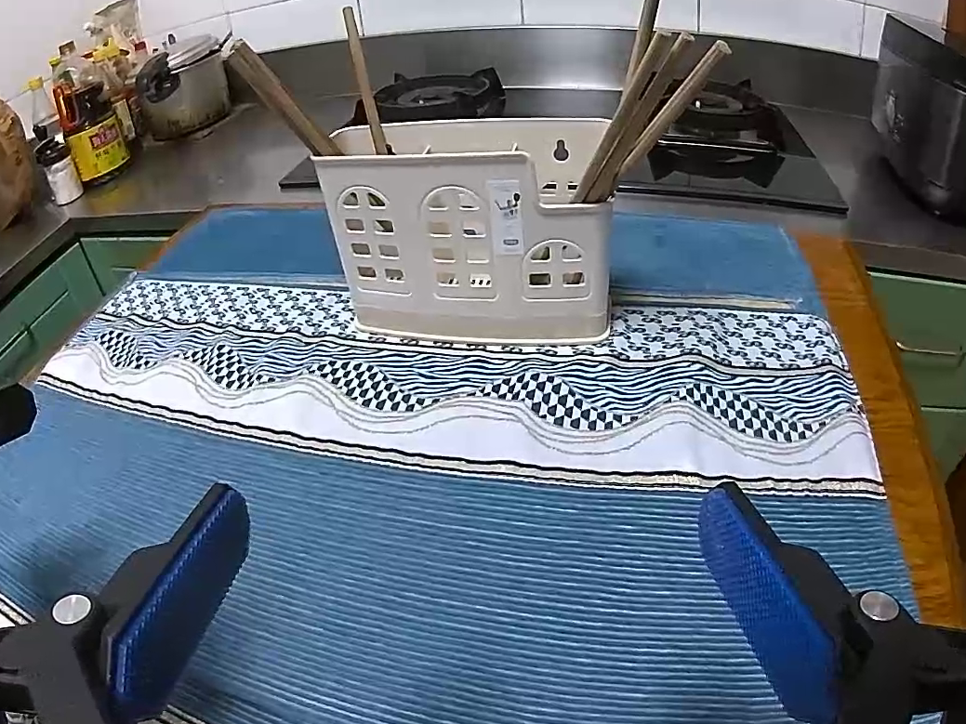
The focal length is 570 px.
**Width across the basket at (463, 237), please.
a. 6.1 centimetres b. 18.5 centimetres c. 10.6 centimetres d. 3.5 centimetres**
b

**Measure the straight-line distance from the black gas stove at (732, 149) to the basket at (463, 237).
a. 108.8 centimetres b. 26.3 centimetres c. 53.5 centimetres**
c

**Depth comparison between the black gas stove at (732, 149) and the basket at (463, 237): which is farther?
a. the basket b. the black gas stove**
b

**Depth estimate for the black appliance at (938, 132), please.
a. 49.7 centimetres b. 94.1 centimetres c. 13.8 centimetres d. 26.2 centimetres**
a

